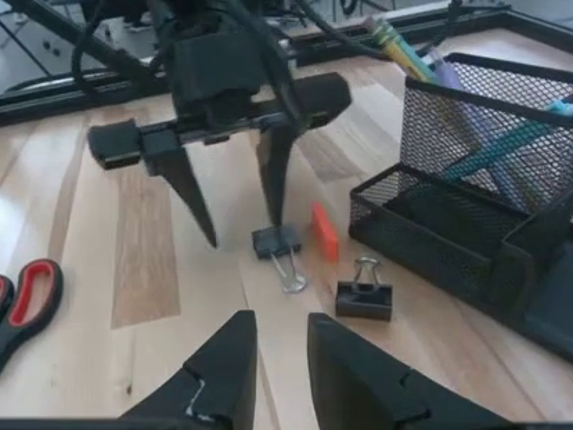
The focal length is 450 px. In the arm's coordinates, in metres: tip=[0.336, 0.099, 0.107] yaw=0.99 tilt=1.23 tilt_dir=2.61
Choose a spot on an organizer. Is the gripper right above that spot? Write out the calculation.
Organizer: at (485, 138)
Going straight down, the gripper lands: below the picture
Gap right in the picture ≈ 0.129 m
Gap up in the picture ≈ 0.175 m
Picture right, in the arm's axes = (cos(yaw), sin(yaw)) = (cos(0.99), sin(0.99)) = (0.549, 0.836)
Picture up, in the arm's axes = (-sin(yaw), cos(yaw)) = (-0.836, 0.549)
Move = gap right × picture right + gap up × picture up = 0.129 × (0.549, 0.836) + 0.175 × (-0.836, 0.549) = (-0.075, 0.204) m
Target = tip + move = (0.336, 0.099) + (-0.075, 0.204) = (0.261, 0.303) m
Length of the move = √((-0.075)² + 0.204²) = 0.217 m
Lined up (within 0.02 m)? 0.217 ≥ 0.02, so no
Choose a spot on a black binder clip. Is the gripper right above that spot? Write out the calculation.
Black binder clip: at (363, 297)
Going straight down, the gripper lands: below the picture
Gap right in the picture ≈ 0.050 m
Gap up in the picture ≈ 0.114 m
Picture right, in the arm's axes = (cos(yaw), sin(yaw)) = (cos(0.99), sin(0.99)) = (0.549, 0.836)
Picture up, in the arm's axes = (-sin(yaw), cos(yaw)) = (-0.836, 0.549)
Move = gap right × picture right + gap up × picture up = 0.050 × (0.549, 0.836) + 0.114 × (-0.836, 0.549) = (-0.068, 0.104) m
Target = tip + move = (0.336, 0.099) + (-0.068, 0.104) = (0.268, 0.203) m
Length of the move = √((-0.068)² + 0.104²) = 0.124 m
Lined up (within 0.02 m)? 0.124 ≥ 0.02, so no
